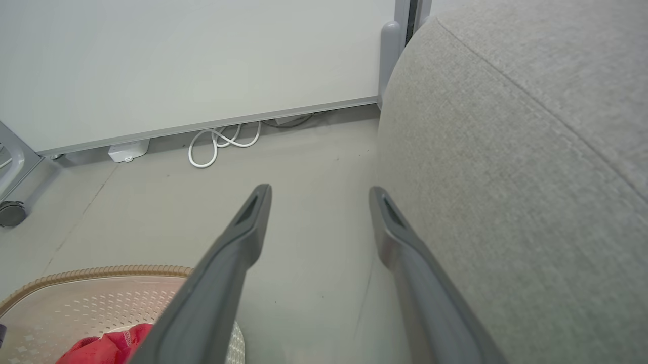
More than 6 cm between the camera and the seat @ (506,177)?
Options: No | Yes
Yes
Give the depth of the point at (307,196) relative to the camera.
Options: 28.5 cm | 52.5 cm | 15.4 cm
52.5 cm
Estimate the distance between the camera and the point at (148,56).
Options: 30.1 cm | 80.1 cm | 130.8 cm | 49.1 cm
49.1 cm
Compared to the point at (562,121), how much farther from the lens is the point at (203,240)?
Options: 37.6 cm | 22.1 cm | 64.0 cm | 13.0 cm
37.6 cm
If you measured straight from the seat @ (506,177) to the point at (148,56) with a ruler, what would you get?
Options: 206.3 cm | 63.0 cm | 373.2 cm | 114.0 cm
63.0 cm
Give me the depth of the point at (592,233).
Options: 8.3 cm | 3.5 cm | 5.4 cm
8.3 cm
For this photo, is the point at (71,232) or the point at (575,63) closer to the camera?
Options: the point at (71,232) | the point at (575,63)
the point at (575,63)
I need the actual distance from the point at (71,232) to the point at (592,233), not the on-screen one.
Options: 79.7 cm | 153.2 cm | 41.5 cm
79.7 cm
